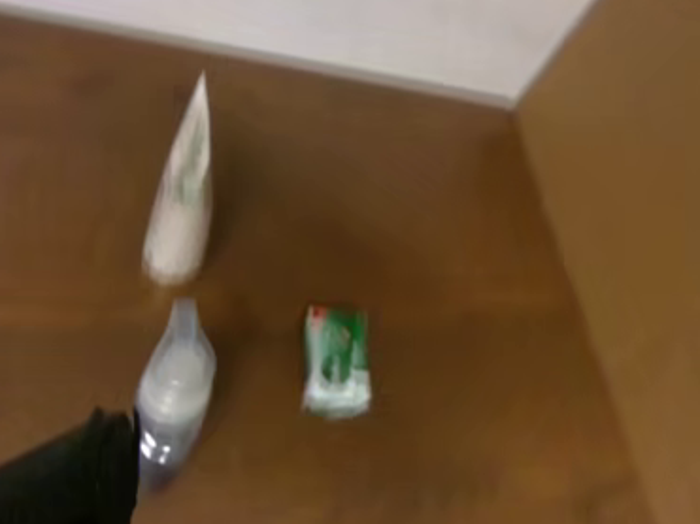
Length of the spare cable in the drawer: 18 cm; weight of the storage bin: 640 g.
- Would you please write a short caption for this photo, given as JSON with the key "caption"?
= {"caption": "A blurry view of a few small items spread out on a brown surface"}
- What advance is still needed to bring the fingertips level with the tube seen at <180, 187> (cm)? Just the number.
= 32.6
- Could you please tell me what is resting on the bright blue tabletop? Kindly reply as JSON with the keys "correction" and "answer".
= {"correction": "The surface is brown, not bright blue.", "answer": "A few small items, some of them whitish or clear, are resting on it."}
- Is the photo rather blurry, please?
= Yes, the photo is rather blurry.
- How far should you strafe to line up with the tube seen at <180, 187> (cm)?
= left 18.0
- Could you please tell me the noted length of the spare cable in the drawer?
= The spare cable in the drawer is noted as 18 cm long.
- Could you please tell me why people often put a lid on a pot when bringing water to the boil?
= A lid keeps heat and steam in, so the water boils sooner.
